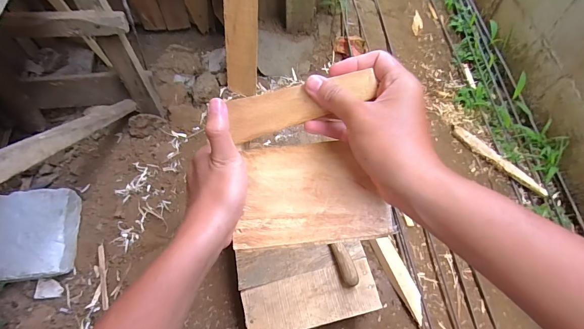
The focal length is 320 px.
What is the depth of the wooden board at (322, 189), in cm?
32.1
